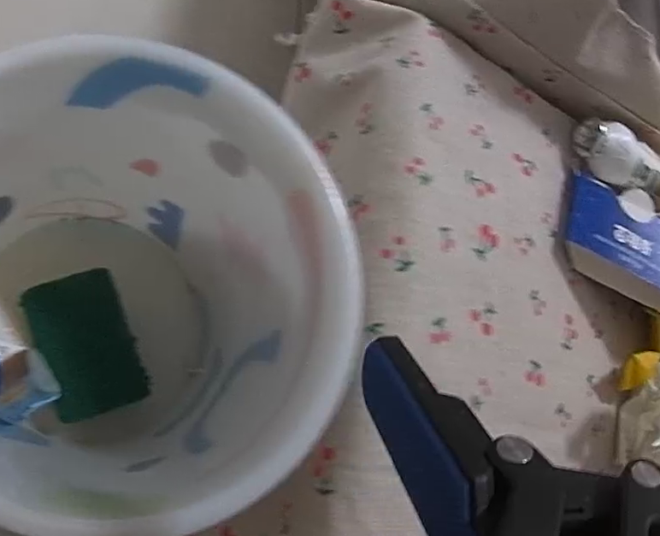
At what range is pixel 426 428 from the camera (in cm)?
8.9

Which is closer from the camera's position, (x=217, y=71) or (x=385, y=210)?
(x=217, y=71)

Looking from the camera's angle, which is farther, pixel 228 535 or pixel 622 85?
pixel 622 85

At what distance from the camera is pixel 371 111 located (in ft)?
0.782

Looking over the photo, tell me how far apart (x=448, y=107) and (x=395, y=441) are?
189 mm

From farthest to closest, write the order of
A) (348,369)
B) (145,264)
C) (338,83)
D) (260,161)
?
(145,264) > (338,83) > (260,161) > (348,369)

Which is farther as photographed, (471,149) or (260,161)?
(471,149)

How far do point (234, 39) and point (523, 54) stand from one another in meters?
0.426

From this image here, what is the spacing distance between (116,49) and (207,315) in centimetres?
19.4

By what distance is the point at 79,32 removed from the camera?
492 mm

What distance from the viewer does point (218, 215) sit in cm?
27.1

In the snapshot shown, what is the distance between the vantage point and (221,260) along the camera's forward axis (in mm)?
292

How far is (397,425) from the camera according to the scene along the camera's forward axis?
0.100 m

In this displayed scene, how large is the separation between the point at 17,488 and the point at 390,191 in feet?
0.595

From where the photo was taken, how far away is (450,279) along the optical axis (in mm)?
220

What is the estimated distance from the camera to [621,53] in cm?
26.0

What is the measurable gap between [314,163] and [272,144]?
0.019 m

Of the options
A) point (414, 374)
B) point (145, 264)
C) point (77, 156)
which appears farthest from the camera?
point (145, 264)

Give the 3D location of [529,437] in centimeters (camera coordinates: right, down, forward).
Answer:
(9.7, 7.9, 22.7)

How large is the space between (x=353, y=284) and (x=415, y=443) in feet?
0.356

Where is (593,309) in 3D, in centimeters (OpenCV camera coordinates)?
(15.4, 2.7, 27.6)

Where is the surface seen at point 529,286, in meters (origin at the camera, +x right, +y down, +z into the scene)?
(0.100, 0.011, 0.248)

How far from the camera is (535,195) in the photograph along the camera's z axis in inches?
10.64
